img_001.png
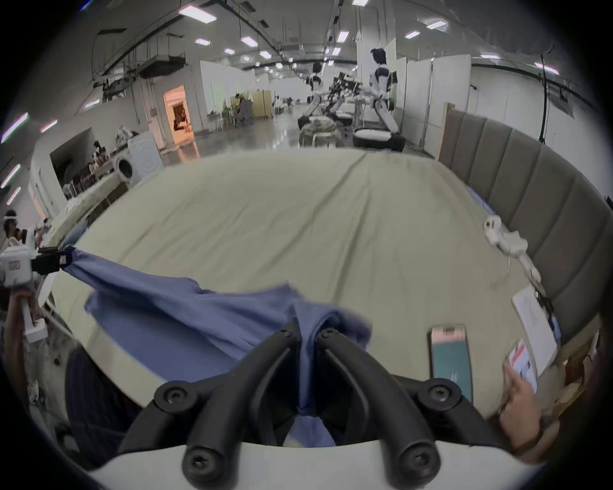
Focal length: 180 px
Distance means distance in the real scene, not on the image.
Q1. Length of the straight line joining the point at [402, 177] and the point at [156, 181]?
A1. ~127 centimetres

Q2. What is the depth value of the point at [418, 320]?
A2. 24 centimetres from the camera.

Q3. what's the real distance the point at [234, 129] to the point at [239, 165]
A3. I'd say 608 centimetres.

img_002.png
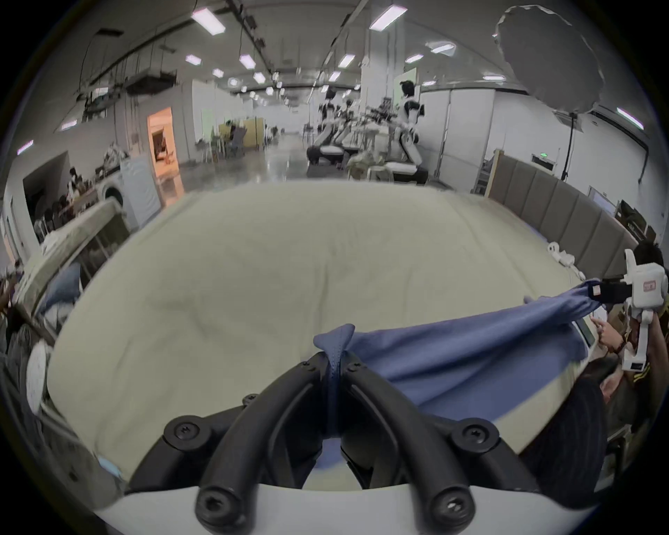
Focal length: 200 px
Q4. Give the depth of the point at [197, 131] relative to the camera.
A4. It's roughly 447 centimetres from the lens.

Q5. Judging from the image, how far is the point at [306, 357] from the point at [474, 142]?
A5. Straight line: 333 centimetres.

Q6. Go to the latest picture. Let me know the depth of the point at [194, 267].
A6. 39 centimetres.

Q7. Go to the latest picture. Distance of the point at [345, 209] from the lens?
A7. Depth: 65 centimetres.

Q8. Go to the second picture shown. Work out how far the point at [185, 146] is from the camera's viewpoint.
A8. It's roughly 453 centimetres from the lens.

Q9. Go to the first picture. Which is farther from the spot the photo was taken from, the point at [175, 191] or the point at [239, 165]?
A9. The point at [239, 165] is the farther one.

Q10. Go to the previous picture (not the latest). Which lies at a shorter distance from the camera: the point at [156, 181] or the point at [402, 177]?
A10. Looks like the point at [402, 177].

